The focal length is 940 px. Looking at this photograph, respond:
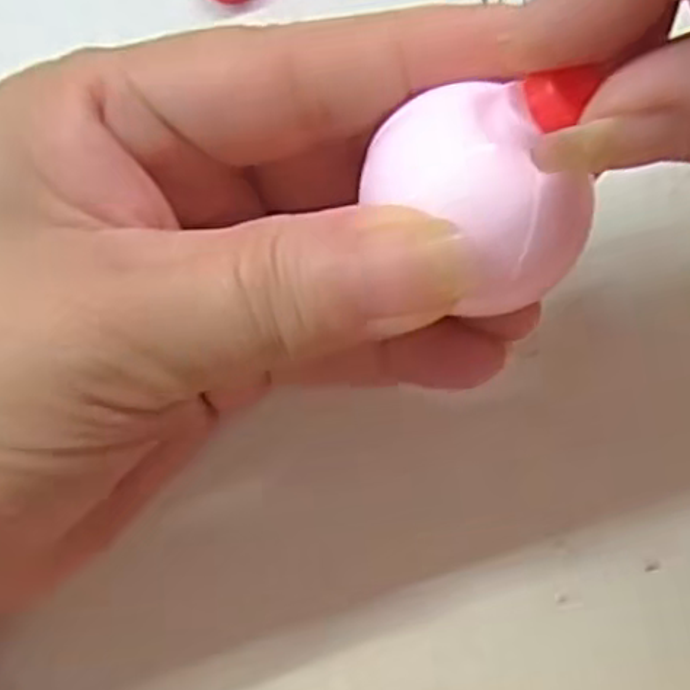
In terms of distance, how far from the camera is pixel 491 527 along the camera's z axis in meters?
0.20

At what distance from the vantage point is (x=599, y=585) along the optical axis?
0.639ft

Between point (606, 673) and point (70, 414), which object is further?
point (606, 673)

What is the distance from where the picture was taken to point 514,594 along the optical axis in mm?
195

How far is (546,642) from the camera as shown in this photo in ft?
0.64

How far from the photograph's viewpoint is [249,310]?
0.13 m

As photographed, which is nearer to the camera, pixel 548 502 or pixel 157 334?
pixel 157 334

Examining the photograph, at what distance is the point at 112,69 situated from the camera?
13.6 cm

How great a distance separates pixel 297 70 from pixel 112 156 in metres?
0.03

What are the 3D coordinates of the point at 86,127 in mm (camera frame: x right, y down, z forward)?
(-38, -32, 136)

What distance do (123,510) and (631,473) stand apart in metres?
0.10

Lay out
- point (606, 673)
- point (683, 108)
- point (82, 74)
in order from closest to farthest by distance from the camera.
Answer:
point (683, 108), point (82, 74), point (606, 673)

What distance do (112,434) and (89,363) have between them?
12 mm

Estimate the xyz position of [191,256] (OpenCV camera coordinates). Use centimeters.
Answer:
(-2.1, -1.2, 13.1)

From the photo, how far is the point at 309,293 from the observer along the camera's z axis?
13.0cm

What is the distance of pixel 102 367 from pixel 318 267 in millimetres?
31

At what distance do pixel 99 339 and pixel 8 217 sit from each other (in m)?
0.03

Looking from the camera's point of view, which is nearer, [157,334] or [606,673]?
[157,334]

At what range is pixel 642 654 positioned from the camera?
0.636 ft

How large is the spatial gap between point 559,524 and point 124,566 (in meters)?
0.09

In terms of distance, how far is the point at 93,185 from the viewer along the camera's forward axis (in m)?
0.14

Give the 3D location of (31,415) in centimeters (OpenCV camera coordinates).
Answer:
(-4.1, 0.9, 12.5)

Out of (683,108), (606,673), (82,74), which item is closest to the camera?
(683,108)
